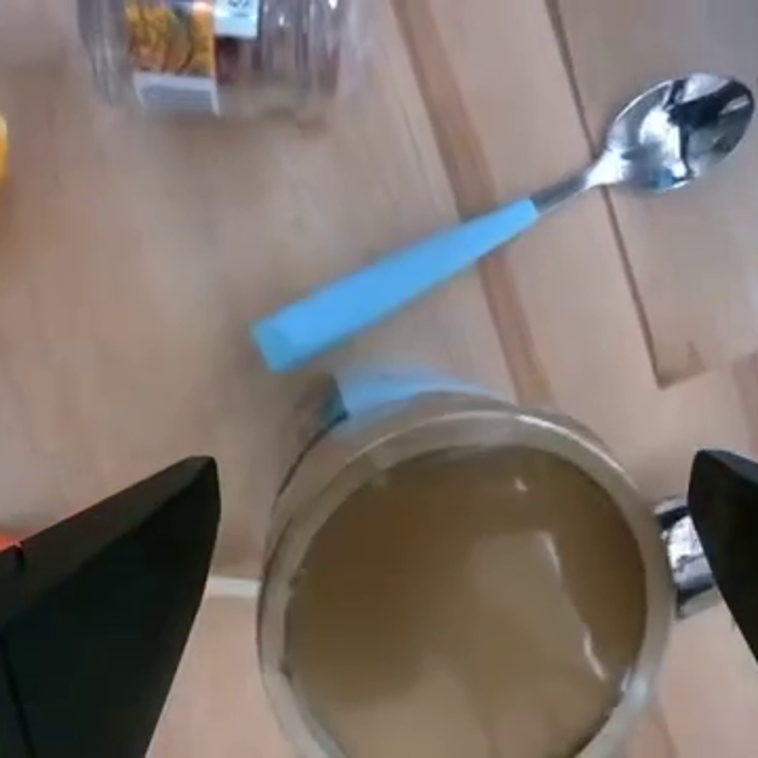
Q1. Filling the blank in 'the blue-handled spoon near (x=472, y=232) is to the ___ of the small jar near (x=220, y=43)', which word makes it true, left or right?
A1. right

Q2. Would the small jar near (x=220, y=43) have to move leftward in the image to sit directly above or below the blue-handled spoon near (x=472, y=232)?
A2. no

